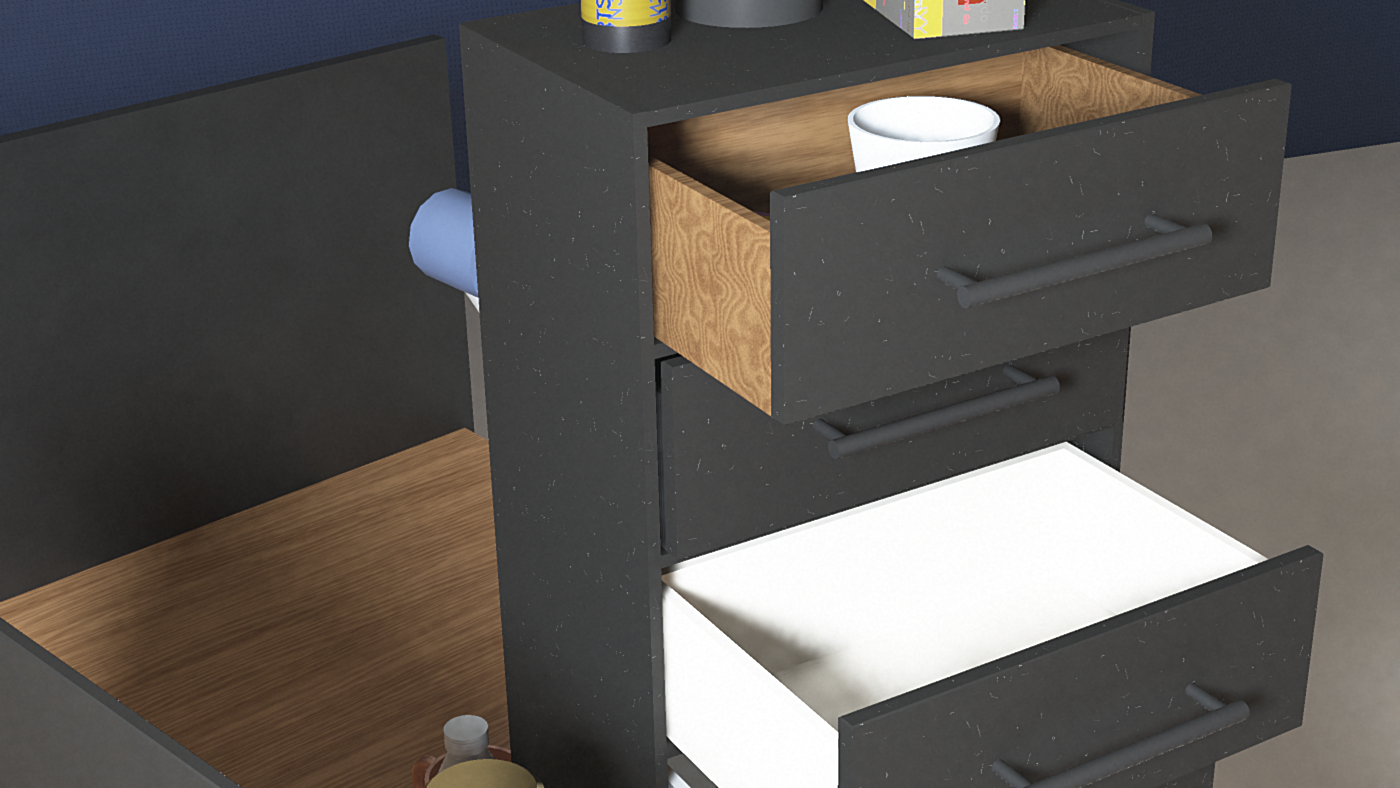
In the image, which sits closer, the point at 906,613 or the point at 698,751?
the point at 698,751

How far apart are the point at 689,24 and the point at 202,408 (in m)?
0.942

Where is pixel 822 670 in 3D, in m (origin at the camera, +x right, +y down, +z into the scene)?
(0.076, 0.171, 1.271)

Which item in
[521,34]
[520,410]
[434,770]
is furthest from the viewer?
[434,770]

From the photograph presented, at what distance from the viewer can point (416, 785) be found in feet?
5.088

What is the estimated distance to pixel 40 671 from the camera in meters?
0.954

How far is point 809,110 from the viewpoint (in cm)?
120.4

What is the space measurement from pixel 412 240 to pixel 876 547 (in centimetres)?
55.0

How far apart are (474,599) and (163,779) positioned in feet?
3.230

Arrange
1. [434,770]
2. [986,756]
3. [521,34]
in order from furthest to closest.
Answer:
[434,770] → [521,34] → [986,756]

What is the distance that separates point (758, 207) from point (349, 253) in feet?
2.969

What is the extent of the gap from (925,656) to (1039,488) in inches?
5.45

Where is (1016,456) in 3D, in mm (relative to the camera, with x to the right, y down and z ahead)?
(195, 39, 1268)

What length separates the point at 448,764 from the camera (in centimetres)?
139.5

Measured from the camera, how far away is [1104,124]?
1.040m

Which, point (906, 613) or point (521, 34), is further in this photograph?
point (906, 613)

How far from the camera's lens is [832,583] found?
126.8 cm

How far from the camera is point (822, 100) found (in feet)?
3.958

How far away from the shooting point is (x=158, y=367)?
1.926 m

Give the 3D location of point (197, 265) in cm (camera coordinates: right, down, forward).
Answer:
(-46.9, -12.0, 192.0)

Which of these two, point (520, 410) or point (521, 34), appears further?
point (520, 410)

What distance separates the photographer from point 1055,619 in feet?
4.330

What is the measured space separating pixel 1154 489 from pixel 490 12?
1832mm
